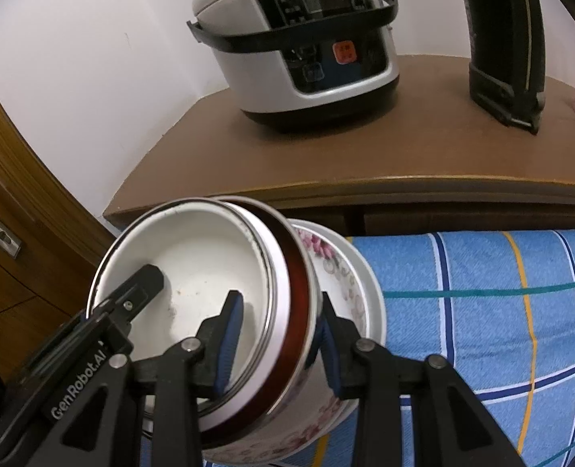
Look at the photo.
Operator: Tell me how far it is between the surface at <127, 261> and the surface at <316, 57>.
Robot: Around 21.3 cm.
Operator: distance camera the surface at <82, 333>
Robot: The surface at <82, 333> sits about 7.2 cm away.
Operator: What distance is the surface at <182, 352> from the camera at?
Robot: Looks like 6.7 cm.
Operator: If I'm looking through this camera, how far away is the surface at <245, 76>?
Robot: About 20.4 cm from the camera.
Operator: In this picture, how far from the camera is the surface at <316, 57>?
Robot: 17.2 cm.
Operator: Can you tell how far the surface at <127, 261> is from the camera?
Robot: Roughly 12.3 cm from the viewpoint.
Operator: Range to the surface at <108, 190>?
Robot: The depth is 33.0 cm.
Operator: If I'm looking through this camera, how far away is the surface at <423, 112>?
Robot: Roughly 22.1 cm.
